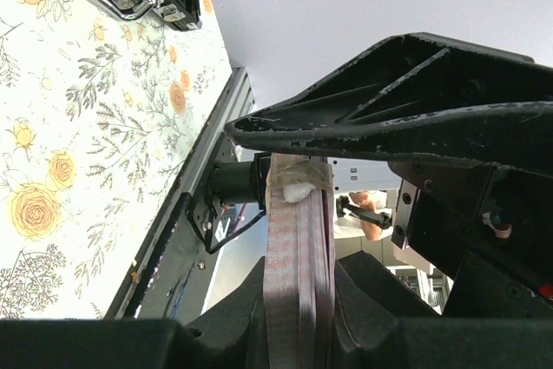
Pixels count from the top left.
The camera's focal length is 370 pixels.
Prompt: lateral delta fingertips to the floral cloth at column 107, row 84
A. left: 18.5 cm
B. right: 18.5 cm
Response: A

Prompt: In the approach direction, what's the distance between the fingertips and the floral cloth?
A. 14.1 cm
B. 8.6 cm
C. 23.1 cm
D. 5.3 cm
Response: C

